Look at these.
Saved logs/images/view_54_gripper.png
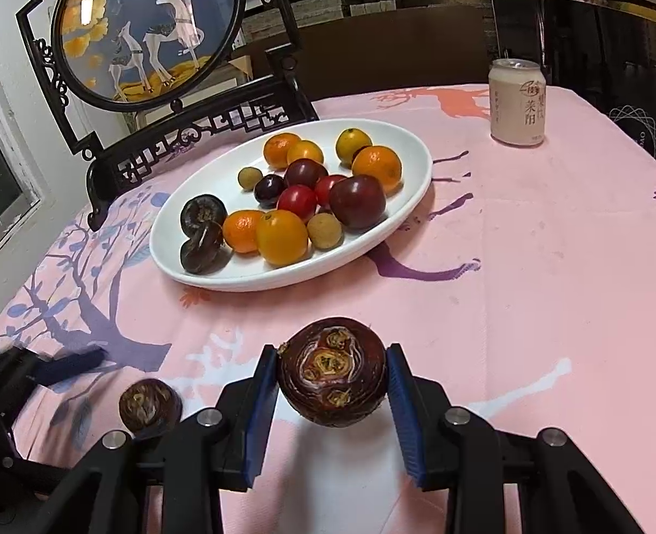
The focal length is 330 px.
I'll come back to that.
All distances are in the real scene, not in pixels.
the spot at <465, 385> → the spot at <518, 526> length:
8 cm.
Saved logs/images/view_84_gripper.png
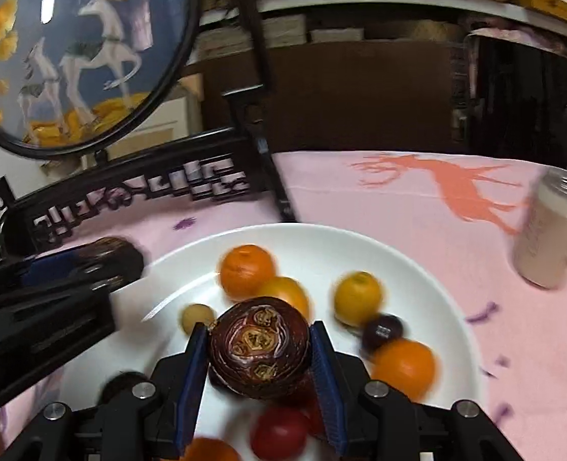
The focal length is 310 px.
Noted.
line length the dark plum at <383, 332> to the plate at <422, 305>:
4 cm.
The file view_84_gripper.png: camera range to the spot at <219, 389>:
17 cm.
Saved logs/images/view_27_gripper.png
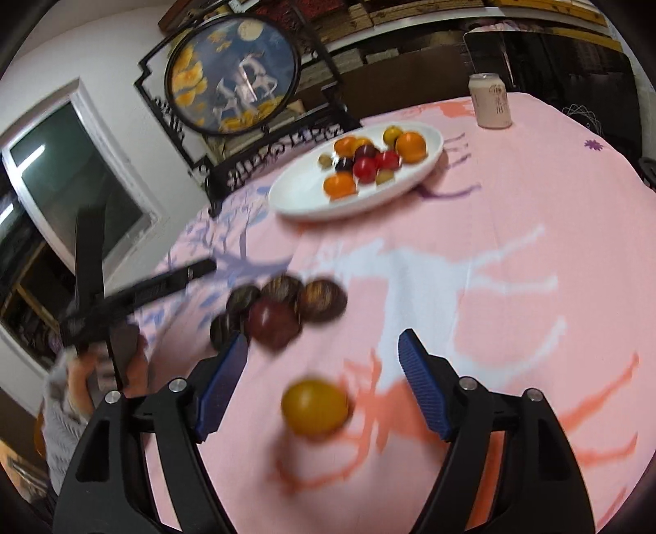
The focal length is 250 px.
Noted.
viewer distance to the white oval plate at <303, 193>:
37 cm.
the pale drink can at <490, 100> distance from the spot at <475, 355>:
38 cm.
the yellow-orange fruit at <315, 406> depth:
12 cm.
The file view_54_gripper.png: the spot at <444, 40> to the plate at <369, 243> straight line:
101 cm.
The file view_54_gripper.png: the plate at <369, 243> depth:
20 cm.
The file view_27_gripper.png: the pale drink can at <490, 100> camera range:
26 cm.
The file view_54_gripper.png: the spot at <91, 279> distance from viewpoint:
32 cm.
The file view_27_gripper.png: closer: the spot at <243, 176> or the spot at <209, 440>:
The spot at <209, 440>.
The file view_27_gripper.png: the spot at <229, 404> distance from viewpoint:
17 cm.
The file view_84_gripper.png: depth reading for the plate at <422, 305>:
18 cm.
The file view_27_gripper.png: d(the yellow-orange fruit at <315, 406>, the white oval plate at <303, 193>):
32 cm.
